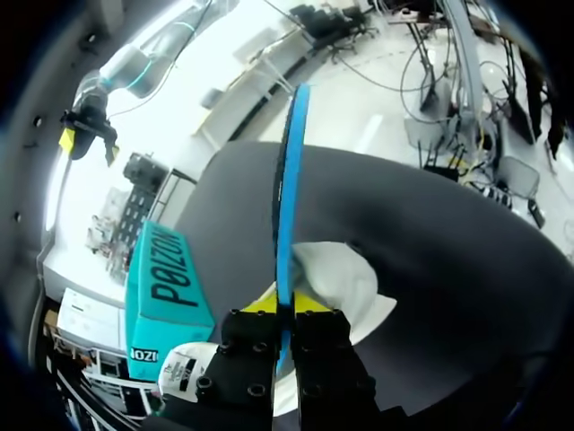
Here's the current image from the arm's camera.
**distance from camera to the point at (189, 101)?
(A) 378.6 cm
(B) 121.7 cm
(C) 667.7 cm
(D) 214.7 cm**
(D)

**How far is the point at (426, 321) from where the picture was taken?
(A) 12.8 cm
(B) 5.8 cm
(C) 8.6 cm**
(A)

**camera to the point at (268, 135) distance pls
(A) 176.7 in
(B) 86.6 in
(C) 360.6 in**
(B)

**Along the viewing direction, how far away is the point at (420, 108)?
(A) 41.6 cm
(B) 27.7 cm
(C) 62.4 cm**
(C)

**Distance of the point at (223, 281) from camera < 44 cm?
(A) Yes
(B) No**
(A)

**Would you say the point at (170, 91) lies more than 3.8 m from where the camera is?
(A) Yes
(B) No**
(B)

